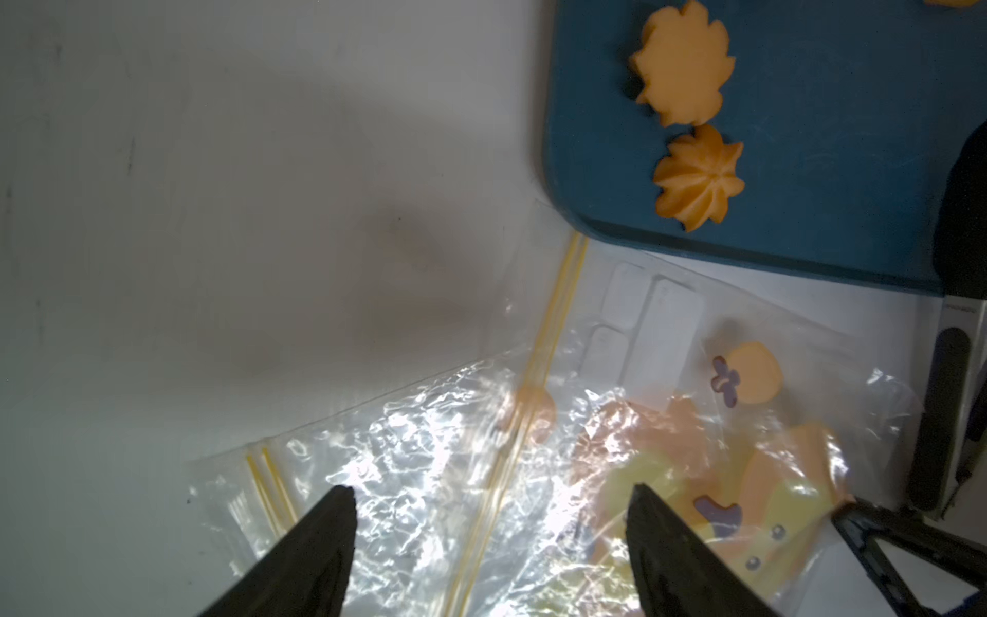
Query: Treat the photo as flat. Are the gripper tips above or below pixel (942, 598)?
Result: above
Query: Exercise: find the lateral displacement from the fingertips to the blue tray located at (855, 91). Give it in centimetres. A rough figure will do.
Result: right: 18
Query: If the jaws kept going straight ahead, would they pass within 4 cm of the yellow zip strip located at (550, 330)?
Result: yes
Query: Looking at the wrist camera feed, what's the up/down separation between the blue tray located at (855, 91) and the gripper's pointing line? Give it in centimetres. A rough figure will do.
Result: up: 10
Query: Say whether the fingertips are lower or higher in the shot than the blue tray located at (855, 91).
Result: lower
